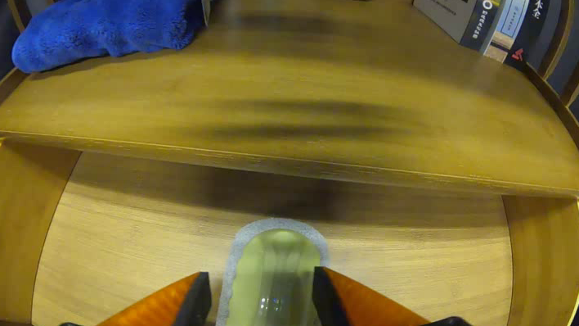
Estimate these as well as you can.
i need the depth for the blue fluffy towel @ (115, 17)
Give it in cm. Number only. 12.0
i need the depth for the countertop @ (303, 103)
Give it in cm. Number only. 13.4
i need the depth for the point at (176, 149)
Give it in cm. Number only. 11.3
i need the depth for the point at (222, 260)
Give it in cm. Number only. 18.0
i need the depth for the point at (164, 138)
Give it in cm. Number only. 11.5
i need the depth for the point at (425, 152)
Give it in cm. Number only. 11.8
